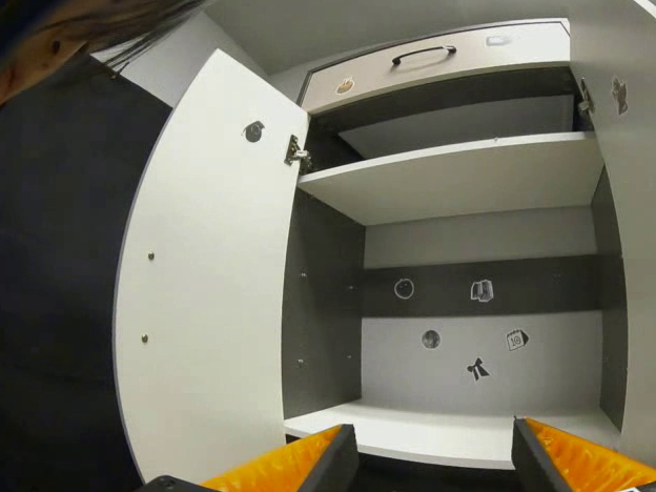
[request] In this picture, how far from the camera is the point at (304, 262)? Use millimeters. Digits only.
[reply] 587
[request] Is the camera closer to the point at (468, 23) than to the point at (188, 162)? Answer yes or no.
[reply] No.
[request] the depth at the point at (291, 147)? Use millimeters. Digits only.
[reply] 551
